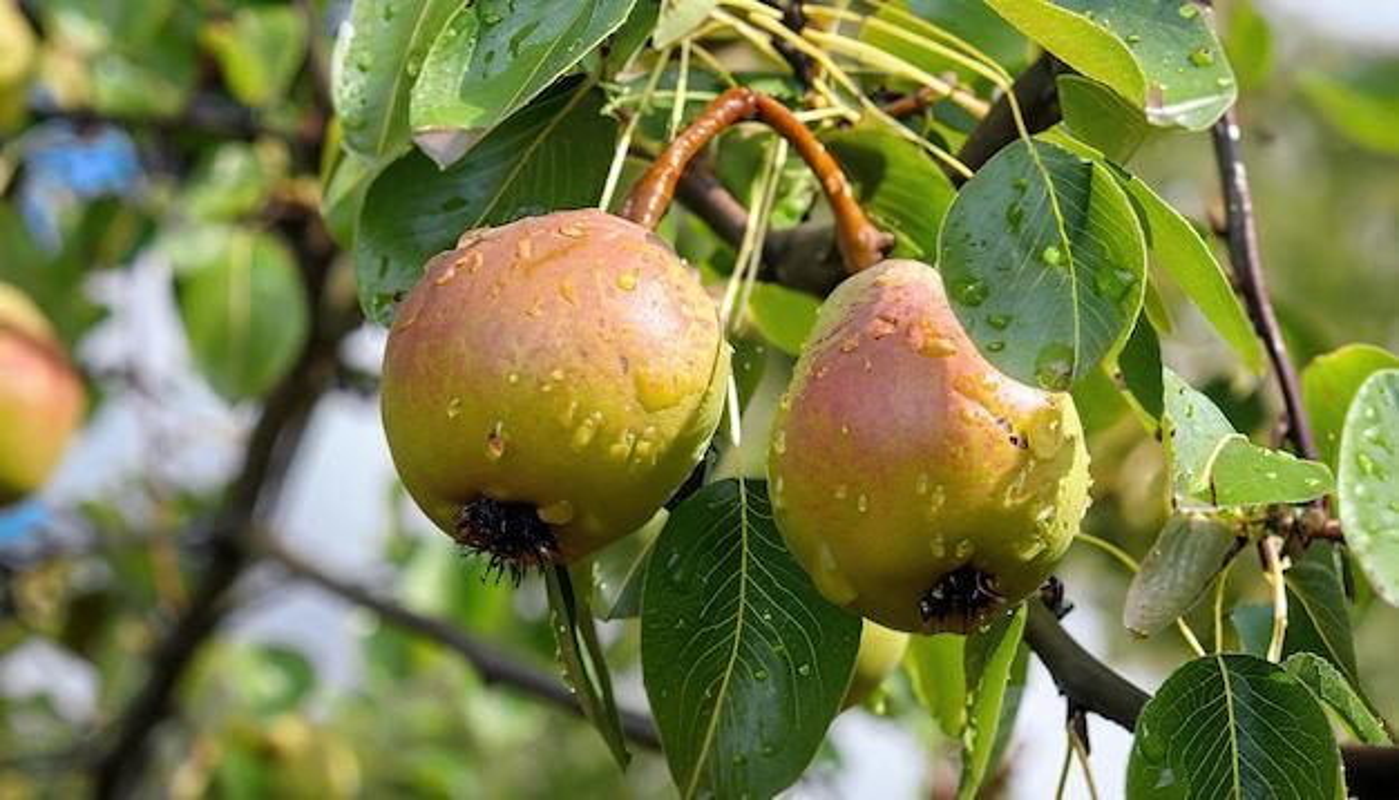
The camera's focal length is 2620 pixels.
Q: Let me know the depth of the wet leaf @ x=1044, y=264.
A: 45 centimetres.
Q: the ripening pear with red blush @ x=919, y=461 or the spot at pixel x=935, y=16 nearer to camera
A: The ripening pear with red blush @ x=919, y=461.
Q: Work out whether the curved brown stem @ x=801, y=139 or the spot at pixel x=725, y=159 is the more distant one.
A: The spot at pixel x=725, y=159.
